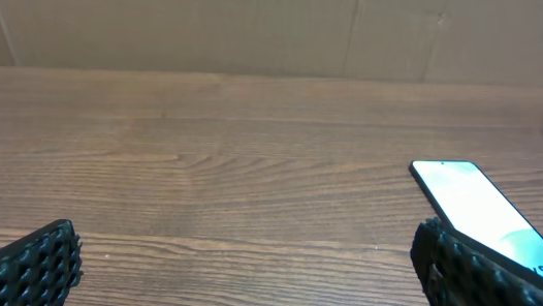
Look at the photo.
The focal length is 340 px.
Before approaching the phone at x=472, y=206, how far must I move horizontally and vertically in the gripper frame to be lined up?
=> 22.5 cm to the right / 14.4 cm down
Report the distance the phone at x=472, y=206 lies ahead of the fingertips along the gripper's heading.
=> 18.3 cm
